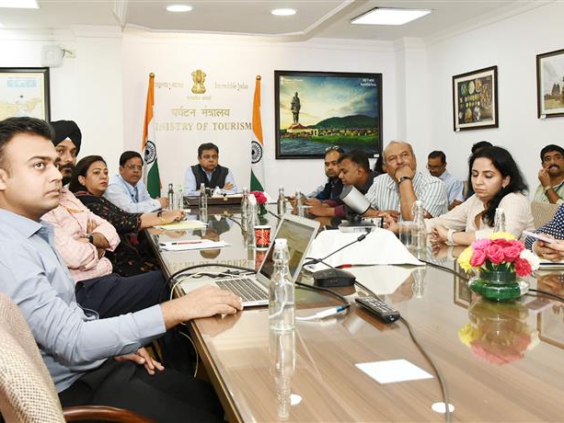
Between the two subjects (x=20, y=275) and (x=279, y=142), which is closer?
(x=20, y=275)

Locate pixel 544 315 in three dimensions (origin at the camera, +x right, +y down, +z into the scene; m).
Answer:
(0.66, 0.26, 1.54)

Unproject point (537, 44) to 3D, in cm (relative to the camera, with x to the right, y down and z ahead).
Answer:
(261, -170, 624)

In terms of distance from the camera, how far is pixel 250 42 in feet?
25.9

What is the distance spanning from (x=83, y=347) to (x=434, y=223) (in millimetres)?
2289

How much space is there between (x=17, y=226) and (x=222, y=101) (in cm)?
637

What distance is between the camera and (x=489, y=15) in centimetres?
685

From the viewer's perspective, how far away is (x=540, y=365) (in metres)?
1.16

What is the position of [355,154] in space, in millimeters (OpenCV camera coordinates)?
(629, -491, 5265)

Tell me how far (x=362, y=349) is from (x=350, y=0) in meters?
5.07

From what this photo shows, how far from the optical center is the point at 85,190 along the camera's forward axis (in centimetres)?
418

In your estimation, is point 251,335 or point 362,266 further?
point 362,266

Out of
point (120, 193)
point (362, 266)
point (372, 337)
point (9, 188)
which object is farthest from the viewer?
point (120, 193)

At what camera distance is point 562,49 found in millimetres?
5896

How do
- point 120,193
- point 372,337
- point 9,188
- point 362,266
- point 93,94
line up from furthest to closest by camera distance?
point 93,94 > point 120,193 > point 362,266 > point 9,188 > point 372,337

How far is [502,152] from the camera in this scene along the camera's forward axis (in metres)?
3.01

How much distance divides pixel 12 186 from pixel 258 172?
620 centimetres

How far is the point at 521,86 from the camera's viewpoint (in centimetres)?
650

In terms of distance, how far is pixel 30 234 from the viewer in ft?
5.61

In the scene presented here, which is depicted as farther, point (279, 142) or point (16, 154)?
point (279, 142)

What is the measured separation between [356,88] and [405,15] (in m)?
1.66

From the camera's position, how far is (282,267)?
4.88ft

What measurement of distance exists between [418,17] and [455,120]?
1409mm
